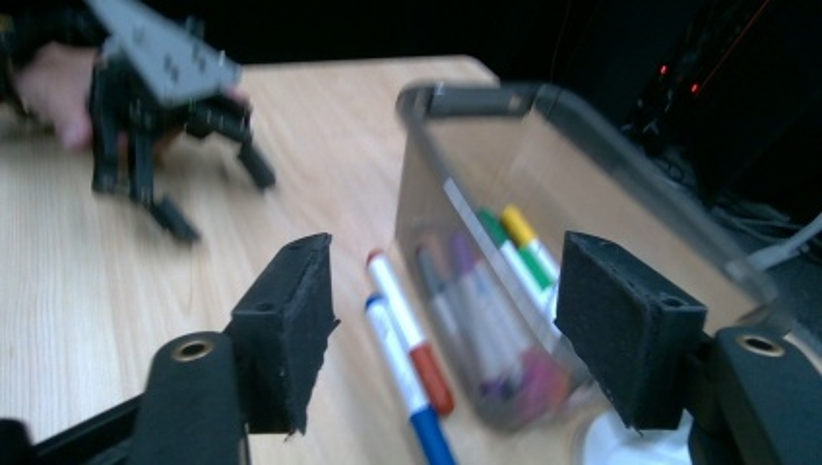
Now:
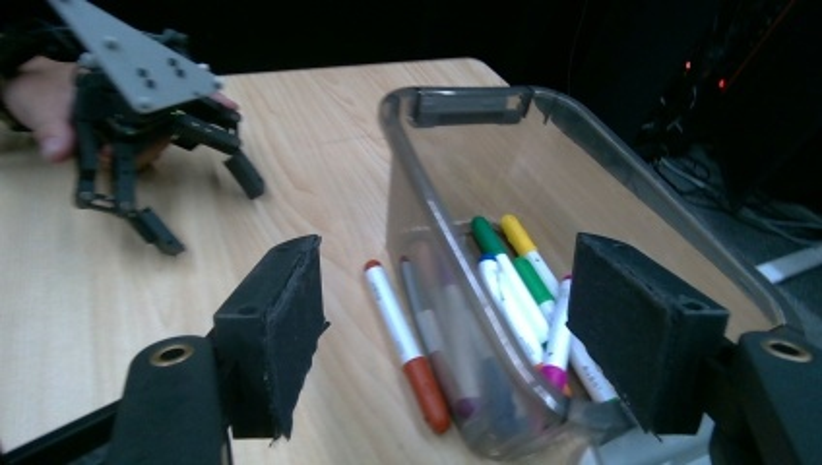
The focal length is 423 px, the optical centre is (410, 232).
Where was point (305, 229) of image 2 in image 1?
[314, 221]
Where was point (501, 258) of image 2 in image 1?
[505, 249]
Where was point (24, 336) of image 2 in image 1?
[46, 322]
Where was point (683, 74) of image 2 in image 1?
[658, 78]
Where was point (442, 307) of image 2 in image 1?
[456, 295]
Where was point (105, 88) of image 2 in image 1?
[129, 76]
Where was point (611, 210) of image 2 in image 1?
[609, 203]
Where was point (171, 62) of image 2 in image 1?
[194, 51]
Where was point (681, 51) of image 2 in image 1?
[658, 54]
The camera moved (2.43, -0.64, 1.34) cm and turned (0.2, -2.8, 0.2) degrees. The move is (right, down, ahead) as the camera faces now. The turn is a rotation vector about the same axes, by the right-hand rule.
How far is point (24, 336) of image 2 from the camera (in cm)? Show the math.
Same point in image 1: (46, 322)
Lens distortion: small
With the camera's turn undone = (46, 322) rotated by (-0.2, 2.8, -0.2) degrees = (81, 321)
Parallax in x = 81 - 24 = 57 px
Pixels from centre = 81 - 410 = -329 px
Depth = (focal length * move right - pixels from centre * move ahead) / parallax = (423 * 2.43 - (-329) * 1.34) / 57 = (1027.89 - (-440.86)) / 57 = 1468.75 / 57 = 25.8 cm
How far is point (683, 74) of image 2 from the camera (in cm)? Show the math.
Same point in image 1: (658, 78)
Lens distortion: small
With the camera's turn undone = (658, 78) rotated by (-0.2, 2.8, -0.2) degrees = (686, 74)
Parallax in x = 686 - 683 = 3 px, too small to triangulate
Depth ≈ 157.7 cm
